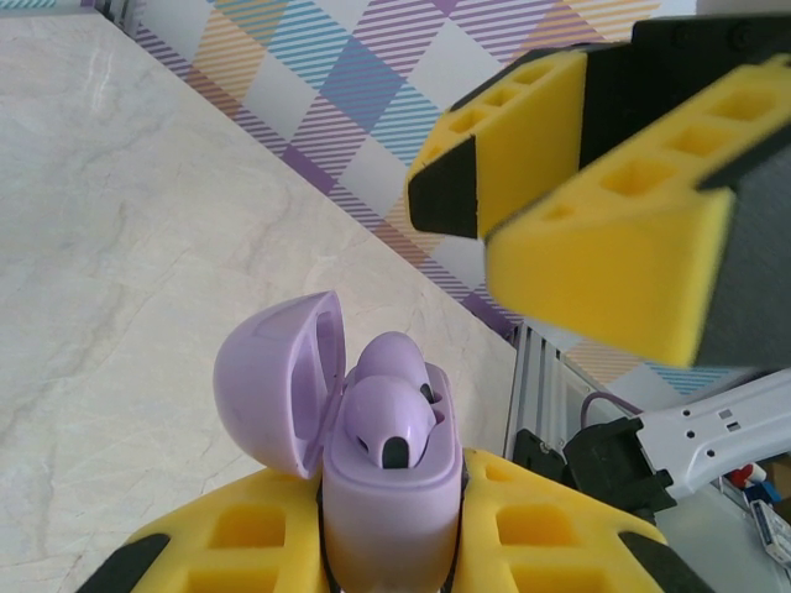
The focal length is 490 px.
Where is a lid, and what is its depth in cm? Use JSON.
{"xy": [281, 363], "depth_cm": 6.5}
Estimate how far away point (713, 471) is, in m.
0.373
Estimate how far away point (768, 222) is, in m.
0.076
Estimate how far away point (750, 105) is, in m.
0.087
